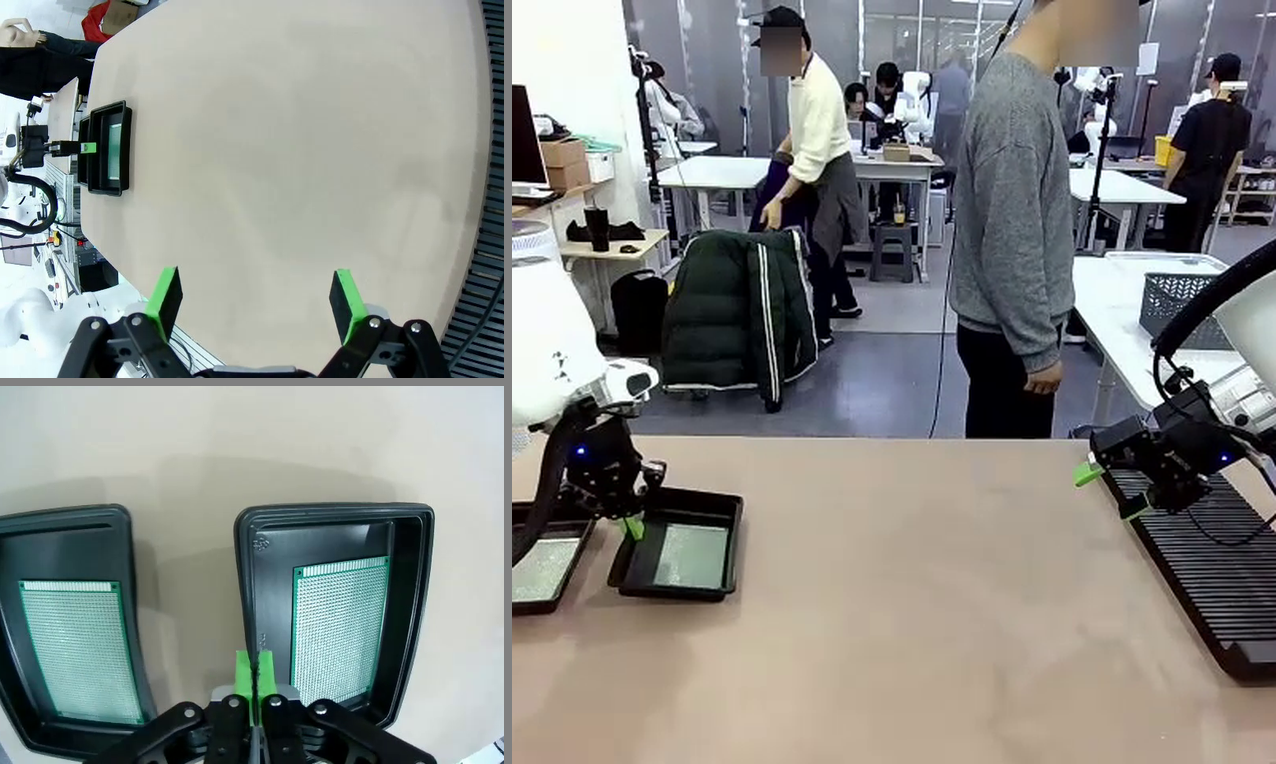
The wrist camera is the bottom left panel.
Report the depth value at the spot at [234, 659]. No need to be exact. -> Approximately 20 cm
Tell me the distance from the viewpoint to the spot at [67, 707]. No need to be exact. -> Approximately 19 cm
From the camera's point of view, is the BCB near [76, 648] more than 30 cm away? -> No
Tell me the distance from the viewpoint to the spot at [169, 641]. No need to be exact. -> Approximately 19 cm
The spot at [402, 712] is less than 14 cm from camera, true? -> No
